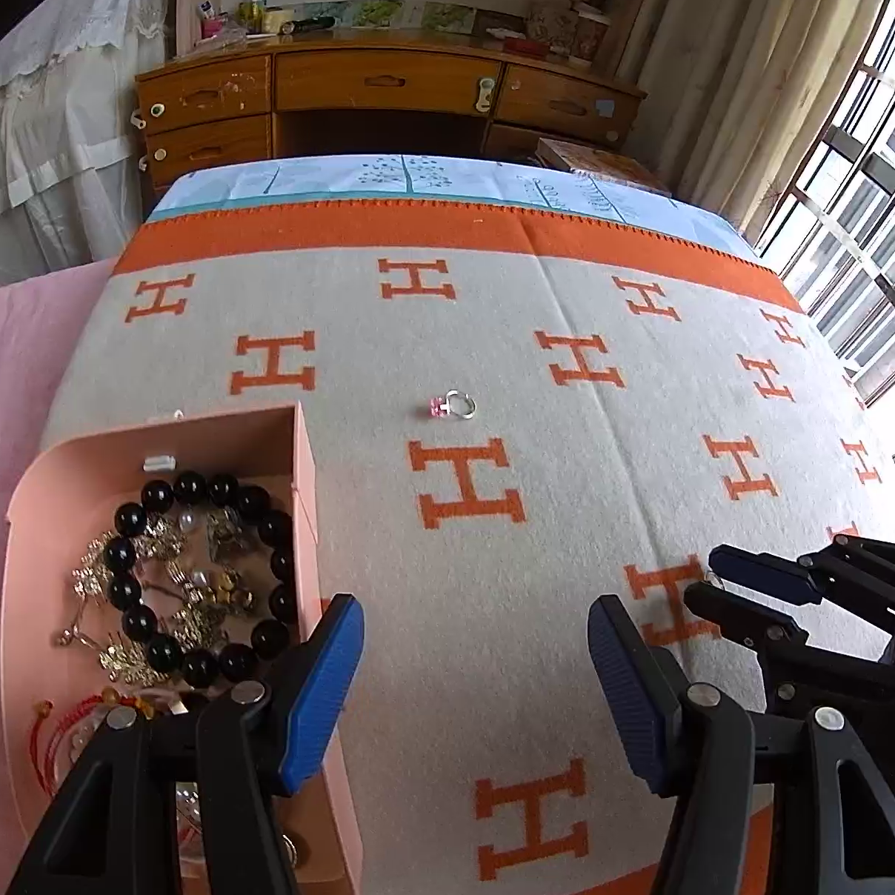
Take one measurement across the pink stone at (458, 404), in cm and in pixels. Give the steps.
Actual size ≈ 2.4 cm
Opposite edges: (429, 402), (476, 406)
Size in the image = √((476 − 429)² + (406 − 402)²) = 47 px
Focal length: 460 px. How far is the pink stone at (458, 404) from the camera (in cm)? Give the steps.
Depth = focal length × actual size ÷ size in the image = 460 × 2.4 ÷ 47 = 23.5 cm
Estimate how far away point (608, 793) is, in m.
0.150
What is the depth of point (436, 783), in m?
0.144
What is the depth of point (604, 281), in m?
0.305
